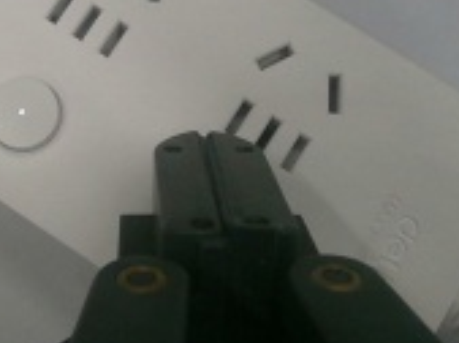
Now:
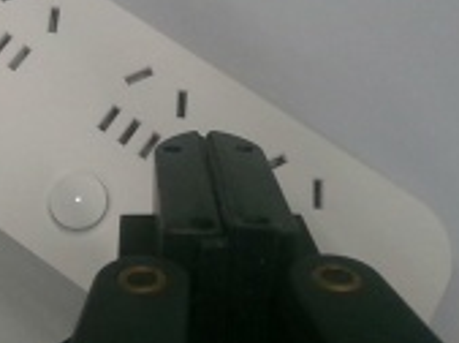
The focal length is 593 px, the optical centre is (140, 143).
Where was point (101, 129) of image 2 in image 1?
[51, 20]
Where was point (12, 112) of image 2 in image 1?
out of view
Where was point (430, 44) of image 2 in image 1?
out of view
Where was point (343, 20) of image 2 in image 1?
out of view
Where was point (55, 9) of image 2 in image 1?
out of view
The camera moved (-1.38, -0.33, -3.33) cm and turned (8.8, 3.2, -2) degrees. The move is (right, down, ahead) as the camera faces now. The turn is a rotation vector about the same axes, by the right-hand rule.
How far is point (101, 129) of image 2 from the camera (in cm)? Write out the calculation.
Same point in image 1: (51, 20)
Lens distortion: small
With the camera's turn undone = (51, 20) rotated by (-8.8, -3.2, 2) degrees = (22, 108)
Disparity in x = 22 - 101 = -79 px
Pixels from centre = 22 - 140 = -118 px
Depth = (focal length × move right - pixels from centre × move ahead) / disparity = (593 × (-1.38) - (-118) × (-3.33)) / (-79) = (-818.34 - 392.94) / (-79) = -1211.28 / (-79) = 15.3 cm
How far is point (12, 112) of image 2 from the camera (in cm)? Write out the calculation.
Same point in image 1: out of view, so can't triangulate
Depth by eye ≈ 15.3 cm
